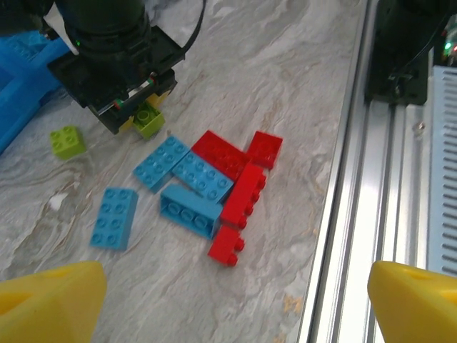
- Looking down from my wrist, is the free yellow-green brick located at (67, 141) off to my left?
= yes
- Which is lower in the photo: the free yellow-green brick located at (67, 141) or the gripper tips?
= the gripper tips
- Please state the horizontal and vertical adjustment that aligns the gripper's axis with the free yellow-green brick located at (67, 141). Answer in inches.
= left by 7.9 and down by 1.5
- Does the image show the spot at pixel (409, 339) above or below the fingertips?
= below
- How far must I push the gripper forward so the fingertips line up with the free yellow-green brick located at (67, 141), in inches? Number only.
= 9.6
